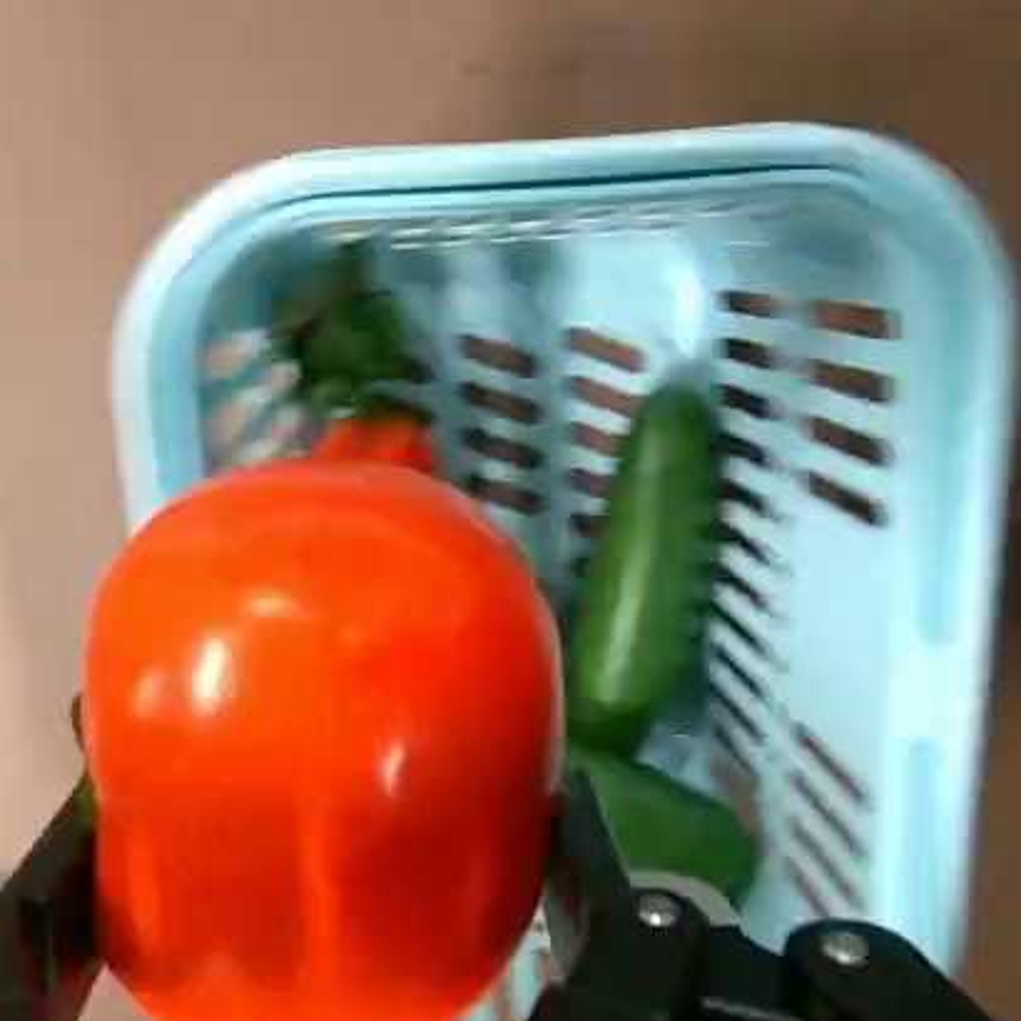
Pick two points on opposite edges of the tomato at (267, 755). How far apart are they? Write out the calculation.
True size ~ 6.1 cm
Opposite edges: (85, 755), (559, 755)
Apparent size = 559 - 85 = 474 px
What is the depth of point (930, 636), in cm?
23.9
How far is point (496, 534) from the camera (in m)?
0.13
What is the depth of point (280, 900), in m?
0.11
